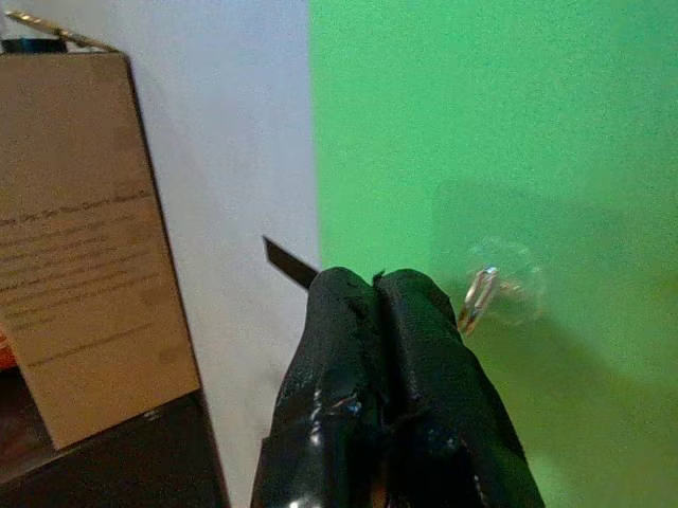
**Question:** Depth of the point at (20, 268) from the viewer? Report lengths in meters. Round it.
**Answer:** 0.42

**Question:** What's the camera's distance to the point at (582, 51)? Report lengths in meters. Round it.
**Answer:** 0.09

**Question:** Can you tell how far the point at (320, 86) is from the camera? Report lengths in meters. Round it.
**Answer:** 0.18

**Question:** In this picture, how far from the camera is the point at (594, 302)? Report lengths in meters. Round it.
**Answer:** 0.10

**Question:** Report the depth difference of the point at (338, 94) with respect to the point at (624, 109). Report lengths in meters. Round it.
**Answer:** 0.08

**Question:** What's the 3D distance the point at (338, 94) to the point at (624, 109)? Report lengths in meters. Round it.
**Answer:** 0.11

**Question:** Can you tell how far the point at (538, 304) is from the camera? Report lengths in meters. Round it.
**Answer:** 0.12

